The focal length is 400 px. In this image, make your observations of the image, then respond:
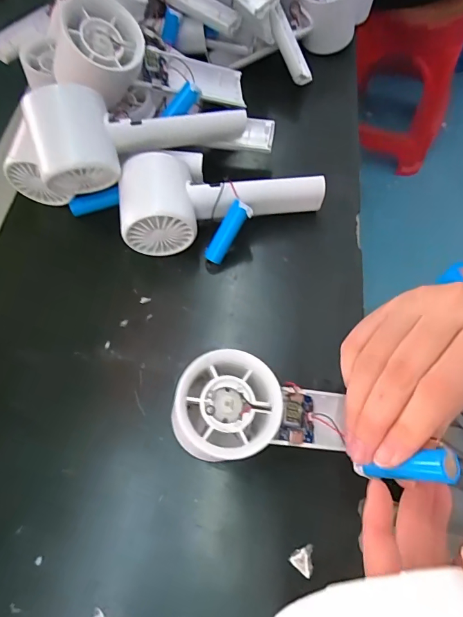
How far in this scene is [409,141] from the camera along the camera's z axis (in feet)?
4.083

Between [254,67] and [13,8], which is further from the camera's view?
[13,8]

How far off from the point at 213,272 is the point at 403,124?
1.582m

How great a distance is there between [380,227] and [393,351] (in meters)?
1.409

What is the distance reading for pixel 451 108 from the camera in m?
1.460

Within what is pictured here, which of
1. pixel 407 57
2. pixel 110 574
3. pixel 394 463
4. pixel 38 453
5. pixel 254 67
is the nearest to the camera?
pixel 394 463

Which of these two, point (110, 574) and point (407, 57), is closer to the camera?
point (110, 574)

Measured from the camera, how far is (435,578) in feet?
0.472

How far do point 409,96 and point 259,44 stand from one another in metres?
1.284

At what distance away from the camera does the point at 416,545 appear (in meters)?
0.179

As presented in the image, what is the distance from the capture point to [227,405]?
0.221 metres

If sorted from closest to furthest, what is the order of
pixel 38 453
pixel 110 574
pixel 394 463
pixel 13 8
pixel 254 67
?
pixel 394 463
pixel 110 574
pixel 38 453
pixel 254 67
pixel 13 8

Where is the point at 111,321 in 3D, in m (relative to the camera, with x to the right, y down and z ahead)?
(-0.090, 0.009, 0.301)

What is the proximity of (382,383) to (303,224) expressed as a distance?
17.8cm

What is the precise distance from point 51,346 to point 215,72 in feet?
0.892

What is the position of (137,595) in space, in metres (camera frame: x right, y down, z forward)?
(-0.054, 0.164, 0.228)

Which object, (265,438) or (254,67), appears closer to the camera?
(265,438)

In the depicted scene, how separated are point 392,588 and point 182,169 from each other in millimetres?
282

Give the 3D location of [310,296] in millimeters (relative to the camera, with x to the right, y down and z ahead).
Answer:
(61, -9, 307)

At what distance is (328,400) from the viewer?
248 millimetres

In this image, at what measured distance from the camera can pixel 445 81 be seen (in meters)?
1.148

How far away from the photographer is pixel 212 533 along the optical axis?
0.240 metres

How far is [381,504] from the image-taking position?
6.98 inches
